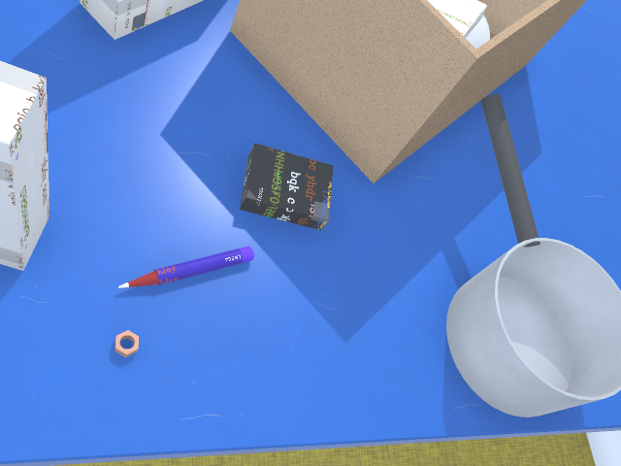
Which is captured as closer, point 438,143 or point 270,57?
point 270,57

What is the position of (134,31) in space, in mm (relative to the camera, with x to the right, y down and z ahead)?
(-203, -232, 717)

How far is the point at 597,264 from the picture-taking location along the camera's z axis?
669 millimetres

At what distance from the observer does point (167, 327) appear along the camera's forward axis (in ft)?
1.889

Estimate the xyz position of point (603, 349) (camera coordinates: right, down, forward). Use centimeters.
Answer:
(31.7, 12.6, 67.6)

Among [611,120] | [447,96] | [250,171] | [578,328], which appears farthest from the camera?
[611,120]

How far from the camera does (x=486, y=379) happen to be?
631 mm

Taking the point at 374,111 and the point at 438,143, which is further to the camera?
the point at 438,143

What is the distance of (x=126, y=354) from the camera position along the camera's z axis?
54.3cm

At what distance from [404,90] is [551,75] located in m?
0.435

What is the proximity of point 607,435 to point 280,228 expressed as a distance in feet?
4.076

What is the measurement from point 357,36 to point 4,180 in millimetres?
370

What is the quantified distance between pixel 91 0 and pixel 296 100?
9.95 inches

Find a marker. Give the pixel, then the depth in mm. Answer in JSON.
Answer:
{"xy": [193, 268], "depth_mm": 595}

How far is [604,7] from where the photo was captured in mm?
1098

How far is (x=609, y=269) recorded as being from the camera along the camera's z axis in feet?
2.653

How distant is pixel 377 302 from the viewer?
0.666m

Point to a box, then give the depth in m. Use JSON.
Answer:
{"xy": [287, 187], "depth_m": 0.660}

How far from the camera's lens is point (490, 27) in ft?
3.091
